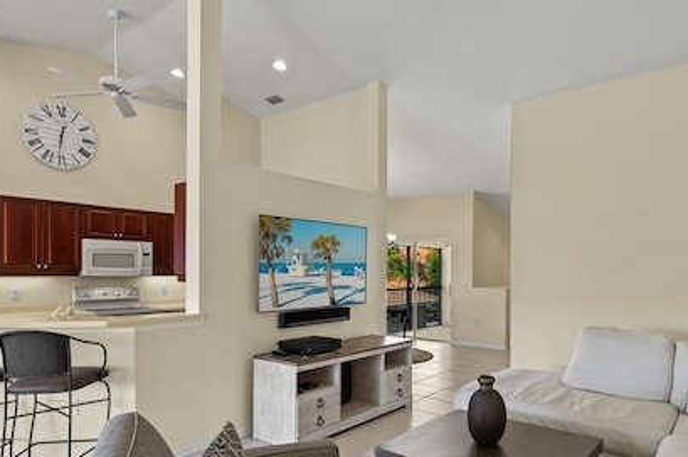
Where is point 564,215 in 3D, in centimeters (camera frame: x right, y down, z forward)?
(204, -10, 427)

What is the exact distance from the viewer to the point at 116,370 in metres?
2.98

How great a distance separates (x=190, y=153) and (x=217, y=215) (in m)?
0.47

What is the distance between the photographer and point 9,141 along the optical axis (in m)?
4.87

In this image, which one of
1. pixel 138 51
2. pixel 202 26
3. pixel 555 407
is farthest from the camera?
pixel 138 51

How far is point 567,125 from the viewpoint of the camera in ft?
14.2

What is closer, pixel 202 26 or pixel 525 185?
pixel 202 26

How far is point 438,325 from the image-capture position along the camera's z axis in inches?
351

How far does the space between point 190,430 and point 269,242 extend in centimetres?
150

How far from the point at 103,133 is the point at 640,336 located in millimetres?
5598

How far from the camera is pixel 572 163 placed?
427 centimetres

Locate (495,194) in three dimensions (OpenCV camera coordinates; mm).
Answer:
(2628, -562, 8095)

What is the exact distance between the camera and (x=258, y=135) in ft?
21.3

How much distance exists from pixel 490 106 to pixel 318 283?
8.58 ft

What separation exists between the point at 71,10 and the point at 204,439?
3.81 m

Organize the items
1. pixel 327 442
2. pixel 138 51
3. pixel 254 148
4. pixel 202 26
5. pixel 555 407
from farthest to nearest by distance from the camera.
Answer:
pixel 254 148 → pixel 138 51 → pixel 202 26 → pixel 555 407 → pixel 327 442

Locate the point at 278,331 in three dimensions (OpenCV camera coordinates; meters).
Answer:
(-0.54, 0.87, 3.87)

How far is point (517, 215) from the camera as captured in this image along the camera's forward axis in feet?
14.9

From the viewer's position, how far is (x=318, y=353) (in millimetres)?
3578

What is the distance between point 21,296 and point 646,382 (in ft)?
18.3

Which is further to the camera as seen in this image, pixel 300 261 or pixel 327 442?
pixel 300 261

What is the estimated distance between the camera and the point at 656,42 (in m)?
3.64

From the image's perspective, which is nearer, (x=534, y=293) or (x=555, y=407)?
(x=555, y=407)
